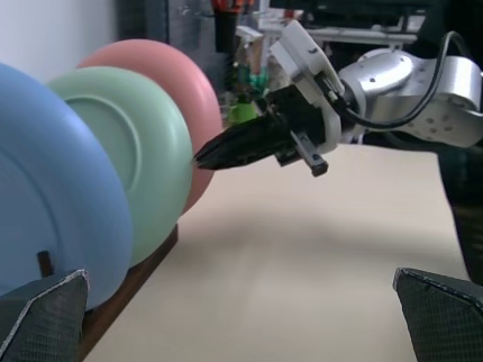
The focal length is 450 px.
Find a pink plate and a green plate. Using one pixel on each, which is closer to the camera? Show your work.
Pink plate: pixel (152, 59), depth ≈ 39.0 cm
Green plate: pixel (135, 119), depth ≈ 33.6 cm
Comparison: 33.6 < 39.0
Answer: green plate
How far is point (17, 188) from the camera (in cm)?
25.2
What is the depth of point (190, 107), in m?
0.382
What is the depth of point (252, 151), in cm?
37.4
